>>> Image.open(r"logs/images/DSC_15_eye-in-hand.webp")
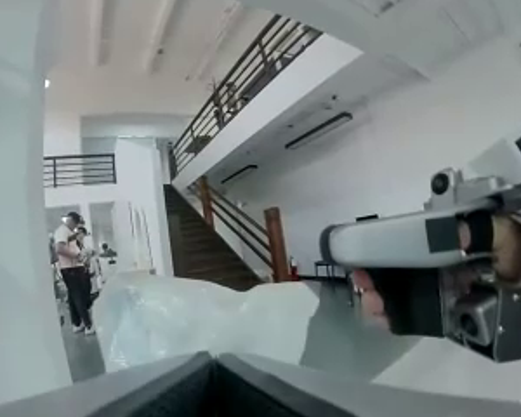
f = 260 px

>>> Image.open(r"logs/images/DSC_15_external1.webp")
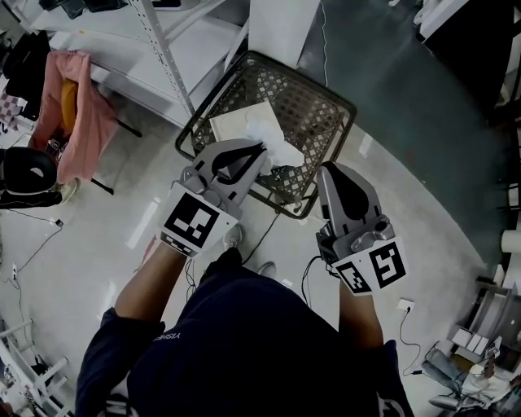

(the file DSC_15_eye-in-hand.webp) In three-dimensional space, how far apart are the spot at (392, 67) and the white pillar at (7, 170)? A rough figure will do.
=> About 3.4 metres, straight-line.
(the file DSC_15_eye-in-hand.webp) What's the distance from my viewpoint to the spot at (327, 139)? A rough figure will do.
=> About 4.0 metres.
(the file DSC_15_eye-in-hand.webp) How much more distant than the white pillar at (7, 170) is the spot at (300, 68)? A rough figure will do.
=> I'd say 2.3 metres.
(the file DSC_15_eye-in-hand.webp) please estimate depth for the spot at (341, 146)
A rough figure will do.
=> Looks like 3.9 metres.
